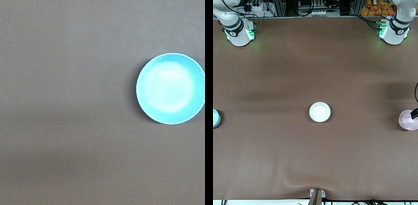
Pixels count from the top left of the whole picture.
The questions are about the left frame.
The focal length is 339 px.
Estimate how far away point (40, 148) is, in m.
0.630
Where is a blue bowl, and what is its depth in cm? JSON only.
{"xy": [172, 89], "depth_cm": 60.8}
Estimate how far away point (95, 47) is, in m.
0.608
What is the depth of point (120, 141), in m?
0.624
